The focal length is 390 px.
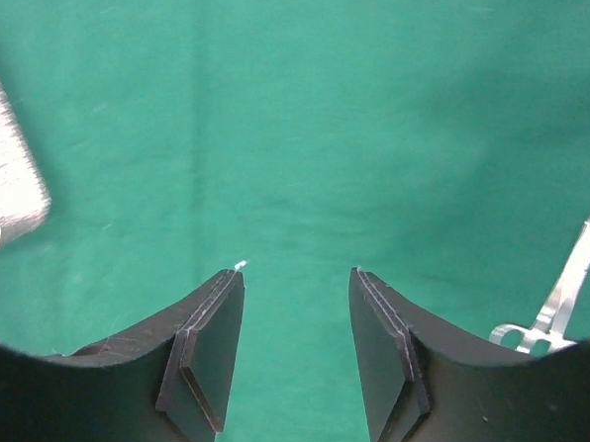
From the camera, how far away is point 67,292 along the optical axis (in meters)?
0.403

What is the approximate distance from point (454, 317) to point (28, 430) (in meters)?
0.303

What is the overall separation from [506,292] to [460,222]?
62 millimetres

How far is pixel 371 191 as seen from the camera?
0.938ft

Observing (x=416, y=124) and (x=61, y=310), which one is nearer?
(x=416, y=124)

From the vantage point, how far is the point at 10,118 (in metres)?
0.357

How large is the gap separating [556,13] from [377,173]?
139 mm

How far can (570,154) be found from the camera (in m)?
0.243

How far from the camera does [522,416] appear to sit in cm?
4.3

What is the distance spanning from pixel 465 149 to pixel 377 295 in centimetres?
18.8

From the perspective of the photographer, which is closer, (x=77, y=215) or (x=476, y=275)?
(x=476, y=275)

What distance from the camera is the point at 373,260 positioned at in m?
0.301

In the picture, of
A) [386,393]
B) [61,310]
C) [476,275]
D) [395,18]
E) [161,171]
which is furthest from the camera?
[61,310]

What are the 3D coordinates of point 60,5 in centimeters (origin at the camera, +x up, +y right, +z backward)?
(17.3, -18.8, -31.1)

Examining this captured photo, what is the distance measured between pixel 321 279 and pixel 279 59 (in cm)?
17.0

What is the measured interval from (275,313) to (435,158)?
183 mm

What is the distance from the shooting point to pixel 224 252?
336 mm

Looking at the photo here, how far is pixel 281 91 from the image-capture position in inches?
11.14

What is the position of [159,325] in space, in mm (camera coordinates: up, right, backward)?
(-24, -31, -88)

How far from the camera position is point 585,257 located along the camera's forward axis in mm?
259

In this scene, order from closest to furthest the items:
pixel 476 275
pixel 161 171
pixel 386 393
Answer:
pixel 386 393 < pixel 476 275 < pixel 161 171

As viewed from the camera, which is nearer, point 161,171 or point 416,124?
point 416,124

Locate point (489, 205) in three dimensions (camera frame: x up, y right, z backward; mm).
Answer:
(11, 134, -266)
